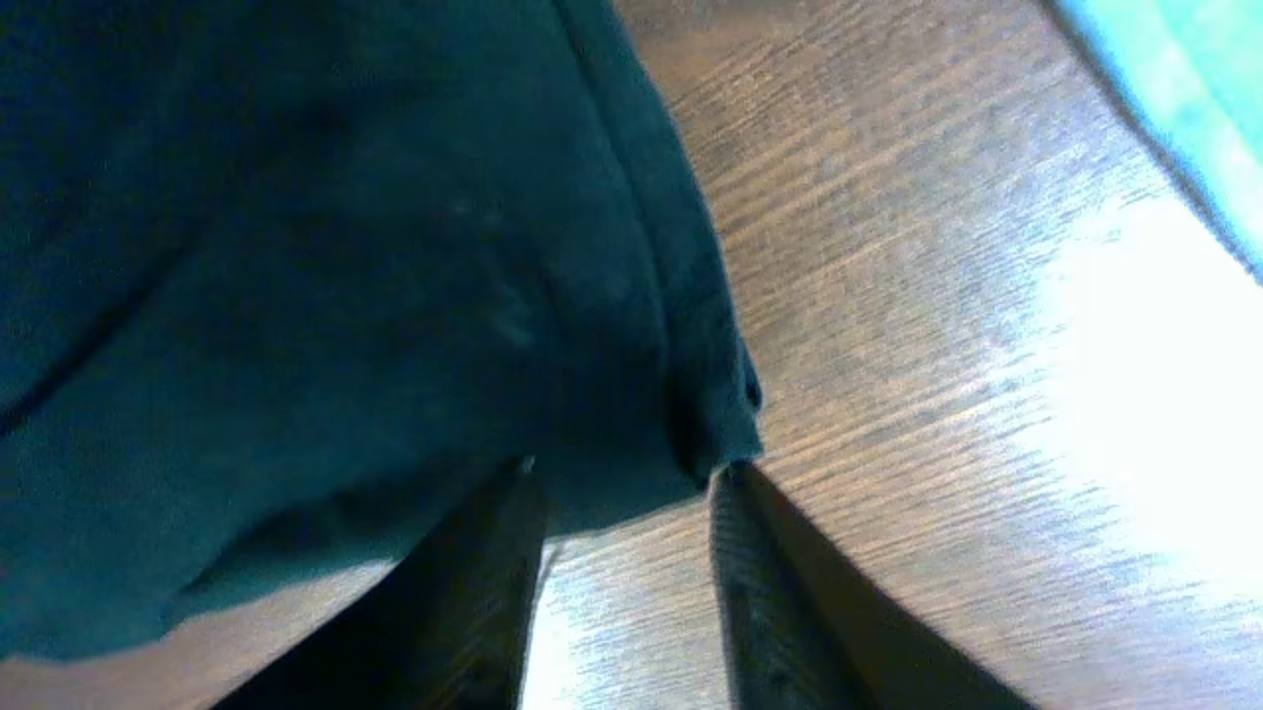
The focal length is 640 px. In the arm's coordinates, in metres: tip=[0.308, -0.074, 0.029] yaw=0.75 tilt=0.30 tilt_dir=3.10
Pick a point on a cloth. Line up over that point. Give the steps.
Cloth: pixel (1173, 48)
Going straight down, the gripper lands at: (668, 476)
Error right in the image ~ 0.073 m
Error up in the image ~ 0.078 m
Image right, in the arm's axes = (cos(yaw), sin(yaw)) = (cos(0.75), sin(0.75)) = (0.732, 0.682)
Image up, in the arm's axes = (-sin(yaw), cos(yaw)) = (-0.682, 0.732)
Move = error right * image right + error up * image up = 0.073 * (0.732, 0.682) + 0.078 * (-0.682, 0.732) = (0.000, 0.107) m
Target = tip + move = (0.308, -0.074) + (0.000, 0.107) = (0.308, 0.033) m
Length of the move = sqrt(0.000**2 + 0.107**2) = 0.107 m
Already lined up (within 0.02 m)? 0.107 >= 0.02, so no
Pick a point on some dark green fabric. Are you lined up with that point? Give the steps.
Dark green fabric: pixel (362, 269)
Going straight down, the gripper lands at: (668, 476)
Error right in the image ~ -0.062 m
Error up in the image ~ 0.042 m
Image right, in the arm's axes = (cos(yaw), sin(yaw)) = (cos(0.75), sin(0.75)) = (0.732, 0.682)
Image up, in the arm's axes = (-sin(yaw), cos(yaw)) = (-0.682, 0.732)
Move = error right * image right + error up * image up = -0.062 * (0.732, 0.682) + 0.042 * (-0.682, 0.732) = (-0.074, -0.012) m
Target = tip + move = (0.308, -0.074) + (-0.074, -0.012) = (0.234, -0.086) m
Length of the move = sqrt((-0.074)**2 + (-0.012)**2) = 0.075 m
Lined up (within 0.02 m)? 0.075 >= 0.02, so no
